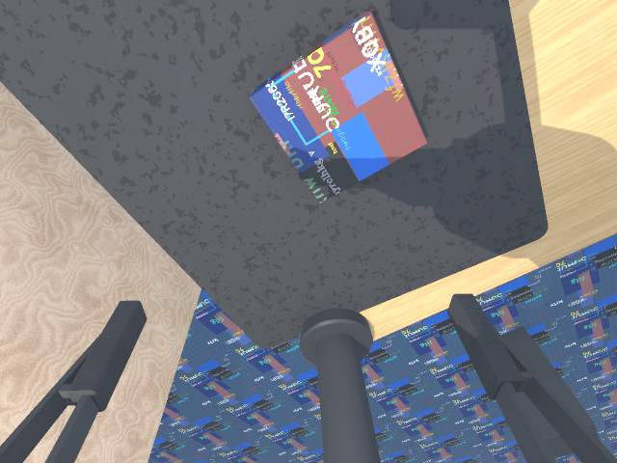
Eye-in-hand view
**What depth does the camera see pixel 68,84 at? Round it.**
Roughly 10 in

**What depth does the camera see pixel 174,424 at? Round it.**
Roughly 76 in

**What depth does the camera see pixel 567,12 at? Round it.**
Roughly 10 in

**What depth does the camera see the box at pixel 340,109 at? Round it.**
Roughly 10 in

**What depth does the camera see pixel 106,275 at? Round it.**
Roughly 25 in

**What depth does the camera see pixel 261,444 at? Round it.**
Roughly 82 in

